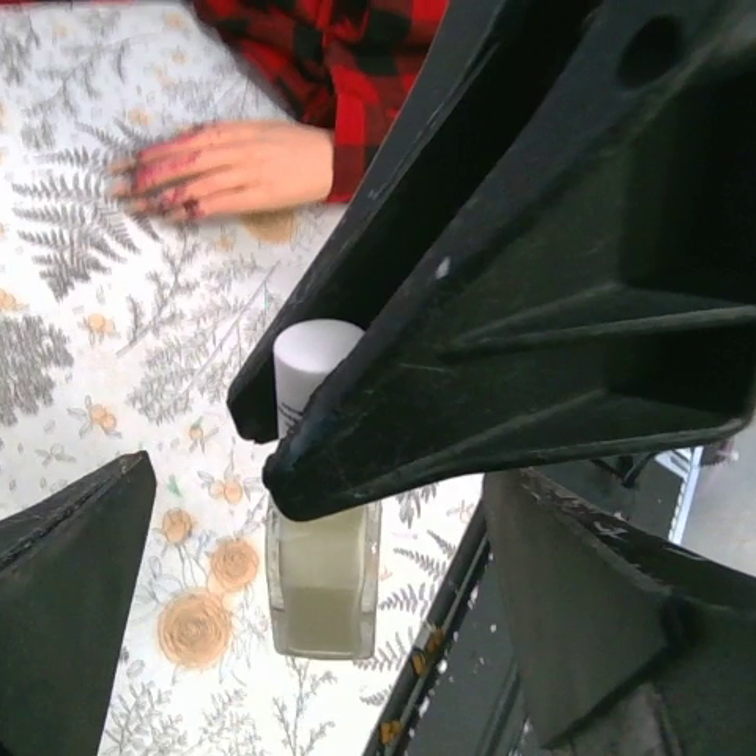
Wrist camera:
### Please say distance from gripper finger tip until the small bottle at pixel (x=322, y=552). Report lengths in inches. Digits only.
1.2

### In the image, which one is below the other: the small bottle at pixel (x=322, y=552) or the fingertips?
the small bottle at pixel (x=322, y=552)

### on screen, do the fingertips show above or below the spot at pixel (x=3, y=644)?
above

